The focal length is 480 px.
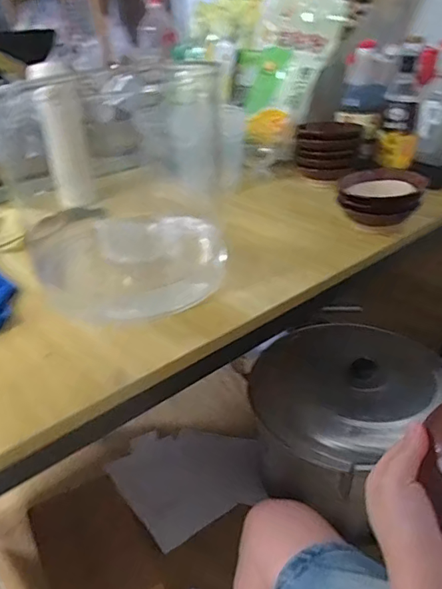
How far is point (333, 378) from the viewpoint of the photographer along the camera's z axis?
100.7cm

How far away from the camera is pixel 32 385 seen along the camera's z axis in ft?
1.455

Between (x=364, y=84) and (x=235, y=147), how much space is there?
25.1 cm

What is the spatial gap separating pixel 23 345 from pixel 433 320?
39.11 inches

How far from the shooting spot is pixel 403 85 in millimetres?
812

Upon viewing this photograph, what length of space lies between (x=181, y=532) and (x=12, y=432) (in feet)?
2.541

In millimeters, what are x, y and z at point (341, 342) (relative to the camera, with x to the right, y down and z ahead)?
(272, 108, 1069)

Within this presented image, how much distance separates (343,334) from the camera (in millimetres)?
1097

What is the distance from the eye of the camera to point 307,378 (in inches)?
39.98

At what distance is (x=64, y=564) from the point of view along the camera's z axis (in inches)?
35.65

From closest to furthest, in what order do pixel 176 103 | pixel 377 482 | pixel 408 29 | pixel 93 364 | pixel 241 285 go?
pixel 377 482, pixel 93 364, pixel 241 285, pixel 176 103, pixel 408 29

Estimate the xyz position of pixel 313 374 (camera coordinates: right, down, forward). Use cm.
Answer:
(20.0, 17.2, 101.8)

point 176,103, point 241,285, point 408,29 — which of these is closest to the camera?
point 241,285

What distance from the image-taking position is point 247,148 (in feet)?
2.995

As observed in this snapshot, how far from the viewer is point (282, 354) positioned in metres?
1.047

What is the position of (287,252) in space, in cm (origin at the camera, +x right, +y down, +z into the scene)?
(9.3, -5.7, 66.7)

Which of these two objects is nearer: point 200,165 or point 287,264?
point 287,264

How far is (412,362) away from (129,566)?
74.9cm

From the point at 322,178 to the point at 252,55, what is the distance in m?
0.342

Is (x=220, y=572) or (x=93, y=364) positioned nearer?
(x=93, y=364)

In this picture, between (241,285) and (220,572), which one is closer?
(241,285)

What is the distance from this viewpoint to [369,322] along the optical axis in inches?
47.37

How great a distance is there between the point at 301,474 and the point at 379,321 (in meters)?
0.441
